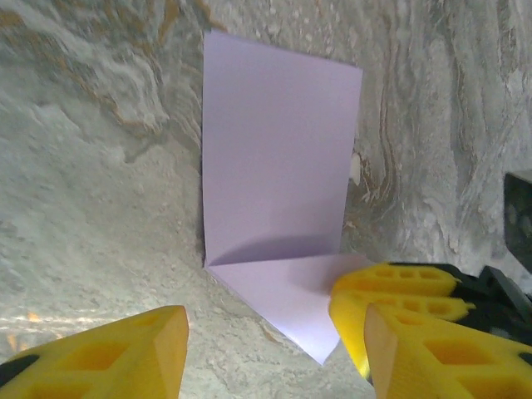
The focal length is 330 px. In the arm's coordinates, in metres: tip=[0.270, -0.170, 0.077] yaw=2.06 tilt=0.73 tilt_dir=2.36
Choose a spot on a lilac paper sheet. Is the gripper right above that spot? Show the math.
Lilac paper sheet: pixel (281, 107)
Where the gripper would land: (177, 254)
Offset right in the image: about 0.058 m
Offset up in the image: about 0.062 m
Image right, in the arm's axes = (cos(yaw), sin(yaw)) = (cos(2.06), sin(2.06)) = (-0.470, 0.883)
Image up, in the arm's axes = (-sin(yaw), cos(yaw)) = (-0.883, -0.470)
Move = offset right * image right + offset up * image up = 0.058 * (-0.470, 0.883) + 0.062 * (-0.883, -0.470) = (-0.082, 0.022) m
Target = tip + move = (0.270, -0.170) + (-0.082, 0.022) = (0.188, -0.148) m
Length of the move = sqrt((-0.082)^2 + 0.022^2) = 0.085 m
Lined up (within 0.02 m)? 0.085 >= 0.02, so no
